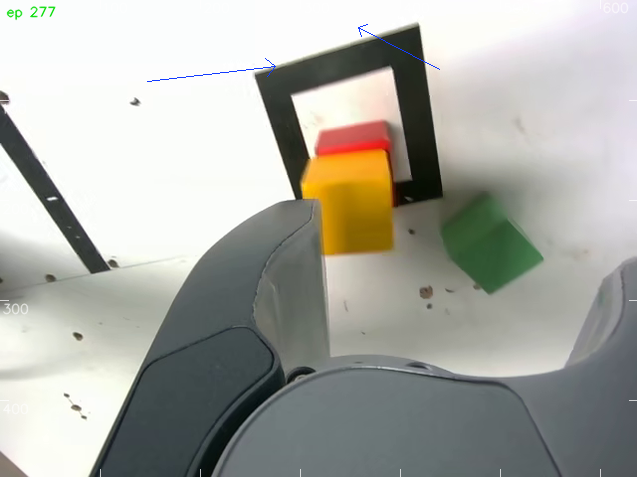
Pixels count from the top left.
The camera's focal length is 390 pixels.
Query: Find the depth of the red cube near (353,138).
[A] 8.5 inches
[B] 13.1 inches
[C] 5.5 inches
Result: A
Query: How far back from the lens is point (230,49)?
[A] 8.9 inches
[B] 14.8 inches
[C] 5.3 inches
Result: A
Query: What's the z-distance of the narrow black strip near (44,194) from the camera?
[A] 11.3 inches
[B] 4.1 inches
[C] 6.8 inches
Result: A
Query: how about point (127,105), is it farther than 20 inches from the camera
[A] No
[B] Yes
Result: A
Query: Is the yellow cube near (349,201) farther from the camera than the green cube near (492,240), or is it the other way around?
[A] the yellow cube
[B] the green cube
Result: B
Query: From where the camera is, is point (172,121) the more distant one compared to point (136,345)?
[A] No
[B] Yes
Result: A
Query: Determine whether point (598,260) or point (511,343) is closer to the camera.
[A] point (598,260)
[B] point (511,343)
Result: A
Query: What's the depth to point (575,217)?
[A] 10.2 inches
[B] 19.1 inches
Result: A
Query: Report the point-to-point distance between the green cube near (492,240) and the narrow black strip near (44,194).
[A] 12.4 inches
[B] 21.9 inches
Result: A
